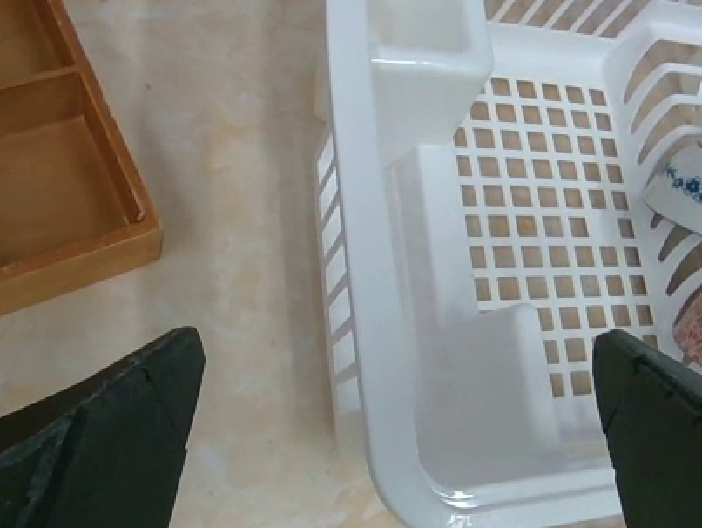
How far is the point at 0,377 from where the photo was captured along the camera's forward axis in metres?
0.317

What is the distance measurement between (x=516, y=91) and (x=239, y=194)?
0.204 metres

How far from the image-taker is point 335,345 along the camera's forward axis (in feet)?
1.075

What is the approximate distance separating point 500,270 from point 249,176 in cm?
15.7

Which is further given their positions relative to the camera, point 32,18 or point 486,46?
point 32,18

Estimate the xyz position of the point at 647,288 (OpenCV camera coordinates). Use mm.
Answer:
(195, 16, 436)

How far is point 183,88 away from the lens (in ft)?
1.253

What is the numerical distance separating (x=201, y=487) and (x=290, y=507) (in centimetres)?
4.5

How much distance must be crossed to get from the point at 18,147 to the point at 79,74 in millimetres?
55

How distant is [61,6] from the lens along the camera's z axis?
325 millimetres

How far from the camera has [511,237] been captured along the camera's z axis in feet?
1.359

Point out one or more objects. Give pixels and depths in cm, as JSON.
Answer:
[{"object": "rack", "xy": [403, 68], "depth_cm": 31.1}]

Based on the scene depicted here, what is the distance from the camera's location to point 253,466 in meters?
0.340

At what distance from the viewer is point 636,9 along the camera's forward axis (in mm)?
439

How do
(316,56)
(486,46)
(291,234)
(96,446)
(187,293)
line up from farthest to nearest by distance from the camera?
1. (316,56)
2. (291,234)
3. (187,293)
4. (486,46)
5. (96,446)

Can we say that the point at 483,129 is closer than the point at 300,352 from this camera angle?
No

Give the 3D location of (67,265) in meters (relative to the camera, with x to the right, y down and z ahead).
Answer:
(-0.121, 0.001, 0.299)

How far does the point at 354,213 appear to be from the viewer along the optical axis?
237 millimetres
